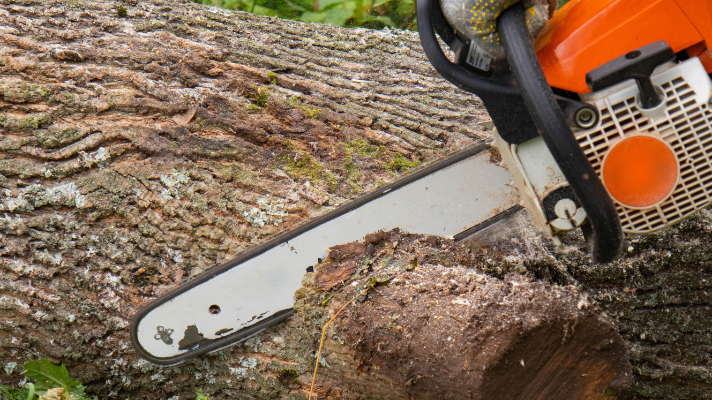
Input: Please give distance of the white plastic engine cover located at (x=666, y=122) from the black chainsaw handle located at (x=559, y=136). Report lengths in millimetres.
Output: Approx. 115 mm.
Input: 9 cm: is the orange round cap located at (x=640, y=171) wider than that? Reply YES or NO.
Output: NO.
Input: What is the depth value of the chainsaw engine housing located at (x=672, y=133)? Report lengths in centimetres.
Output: Approx. 55.9 cm.
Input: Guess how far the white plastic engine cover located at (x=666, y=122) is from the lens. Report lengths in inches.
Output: Approx. 22.0 in.
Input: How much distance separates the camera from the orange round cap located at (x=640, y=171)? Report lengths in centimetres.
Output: Approx. 56.6 cm.
